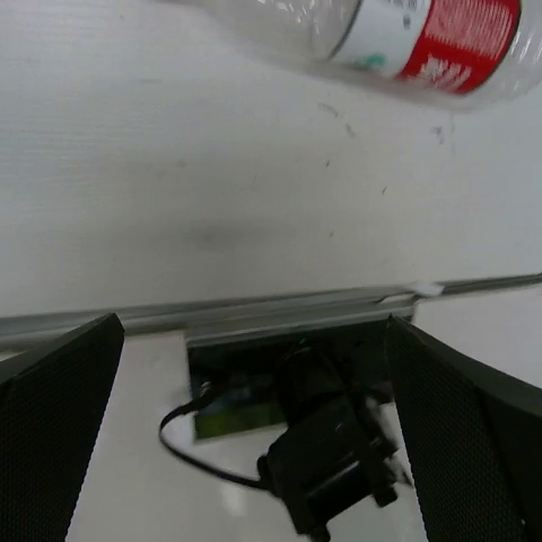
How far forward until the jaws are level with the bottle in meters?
About 0.157 metres, forward only.
